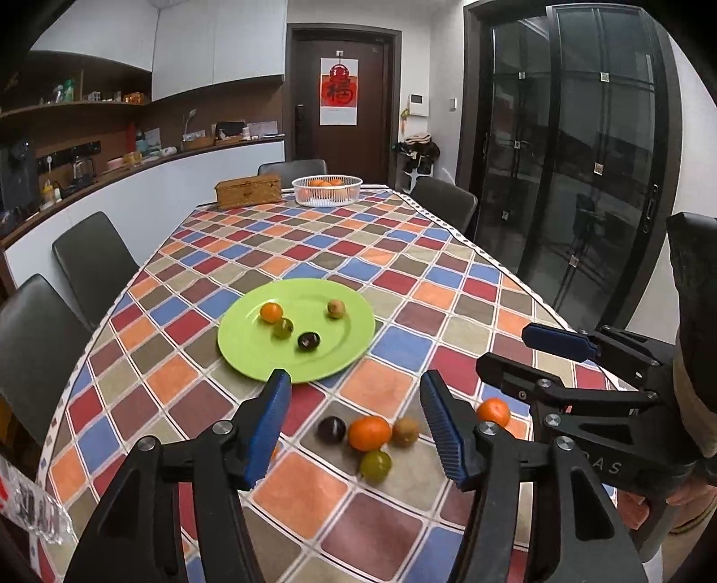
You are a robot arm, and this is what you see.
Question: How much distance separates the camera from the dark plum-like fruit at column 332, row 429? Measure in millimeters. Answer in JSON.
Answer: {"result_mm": 239}

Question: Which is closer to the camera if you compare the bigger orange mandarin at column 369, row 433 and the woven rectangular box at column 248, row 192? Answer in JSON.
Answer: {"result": "bigger orange mandarin"}

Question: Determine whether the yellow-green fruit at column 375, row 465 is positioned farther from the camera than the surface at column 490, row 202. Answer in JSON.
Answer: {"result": false}

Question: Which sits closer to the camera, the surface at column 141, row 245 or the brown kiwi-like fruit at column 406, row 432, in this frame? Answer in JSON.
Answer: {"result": "brown kiwi-like fruit at column 406, row 432"}

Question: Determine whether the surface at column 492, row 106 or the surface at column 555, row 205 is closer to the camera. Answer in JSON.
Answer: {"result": "surface at column 555, row 205"}

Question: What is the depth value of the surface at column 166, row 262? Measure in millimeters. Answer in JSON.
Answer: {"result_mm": 566}

